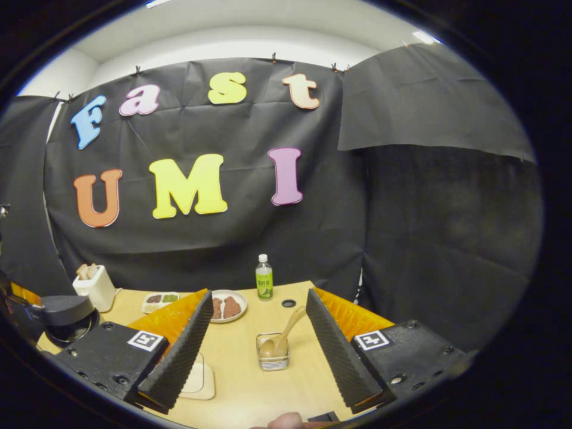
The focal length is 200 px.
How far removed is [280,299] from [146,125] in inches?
42.50

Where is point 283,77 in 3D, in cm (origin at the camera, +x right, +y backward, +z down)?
(2.8, -88.8, -95.0)

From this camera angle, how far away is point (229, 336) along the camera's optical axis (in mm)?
453

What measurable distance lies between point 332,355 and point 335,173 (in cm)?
99.2

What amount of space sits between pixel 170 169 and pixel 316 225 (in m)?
0.78

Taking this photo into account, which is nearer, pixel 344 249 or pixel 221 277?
pixel 221 277

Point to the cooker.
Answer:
(72, 332)

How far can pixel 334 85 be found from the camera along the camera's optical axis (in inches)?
39.33

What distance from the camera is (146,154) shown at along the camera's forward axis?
0.67 m

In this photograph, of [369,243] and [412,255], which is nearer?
[412,255]

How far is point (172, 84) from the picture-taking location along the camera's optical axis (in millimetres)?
650

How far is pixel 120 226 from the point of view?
639mm

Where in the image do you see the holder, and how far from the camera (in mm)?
(273,353), 323 mm

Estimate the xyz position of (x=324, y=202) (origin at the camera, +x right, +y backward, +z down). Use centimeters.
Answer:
(20.2, -98.7, -6.8)

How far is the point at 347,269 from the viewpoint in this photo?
3.410ft

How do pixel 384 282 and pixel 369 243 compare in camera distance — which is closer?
pixel 384 282

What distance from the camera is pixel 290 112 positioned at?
914 mm

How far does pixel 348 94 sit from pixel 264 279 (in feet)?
3.76

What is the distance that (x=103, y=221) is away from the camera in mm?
589
